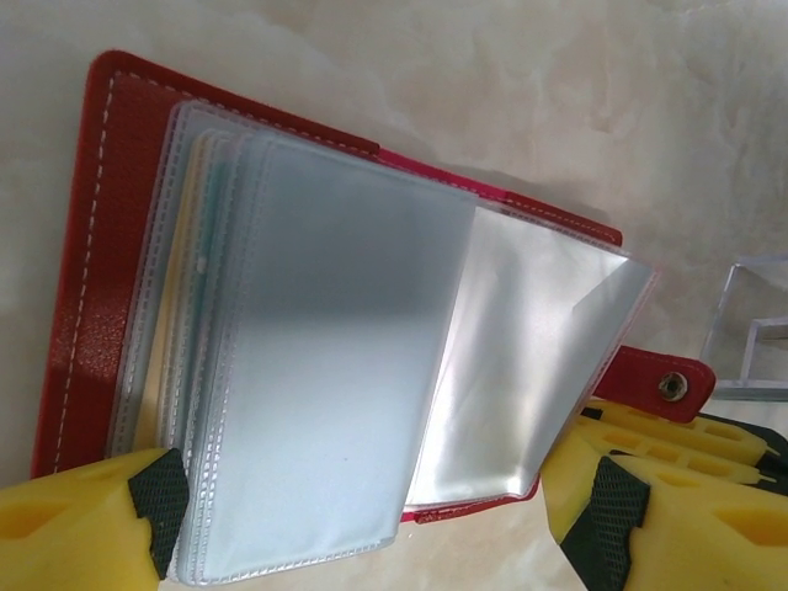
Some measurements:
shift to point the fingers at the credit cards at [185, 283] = Left 3.7 cm, up 3.7 cm.
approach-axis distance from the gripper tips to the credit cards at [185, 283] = 0.9 cm.
